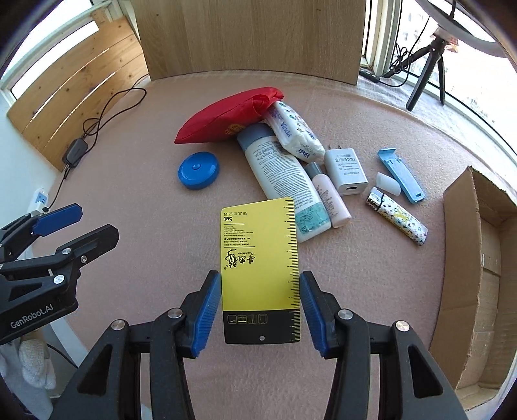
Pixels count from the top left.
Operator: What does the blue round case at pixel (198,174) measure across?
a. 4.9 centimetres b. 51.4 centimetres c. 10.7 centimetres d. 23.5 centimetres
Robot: a. 4.9 centimetres
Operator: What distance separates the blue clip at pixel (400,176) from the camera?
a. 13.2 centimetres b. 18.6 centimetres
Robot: b. 18.6 centimetres
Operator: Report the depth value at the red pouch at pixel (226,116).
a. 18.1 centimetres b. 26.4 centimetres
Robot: a. 18.1 centimetres
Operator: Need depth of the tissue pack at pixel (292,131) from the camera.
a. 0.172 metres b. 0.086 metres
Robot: a. 0.172 metres
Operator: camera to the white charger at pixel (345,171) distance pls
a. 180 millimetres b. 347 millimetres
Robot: a. 180 millimetres
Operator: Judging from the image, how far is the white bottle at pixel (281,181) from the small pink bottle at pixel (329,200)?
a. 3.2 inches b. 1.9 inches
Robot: b. 1.9 inches
